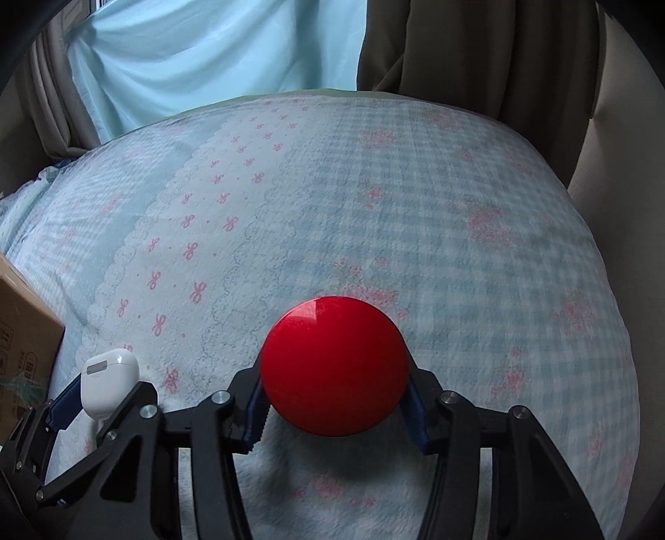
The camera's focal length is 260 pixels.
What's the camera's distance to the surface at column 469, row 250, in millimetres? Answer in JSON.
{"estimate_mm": 158}

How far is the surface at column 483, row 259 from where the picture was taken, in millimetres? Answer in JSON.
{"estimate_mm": 153}

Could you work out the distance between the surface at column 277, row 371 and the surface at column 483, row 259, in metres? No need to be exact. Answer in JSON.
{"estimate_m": 0.15}

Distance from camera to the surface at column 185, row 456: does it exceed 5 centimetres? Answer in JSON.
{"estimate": true}

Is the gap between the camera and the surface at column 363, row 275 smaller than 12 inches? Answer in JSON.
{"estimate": true}

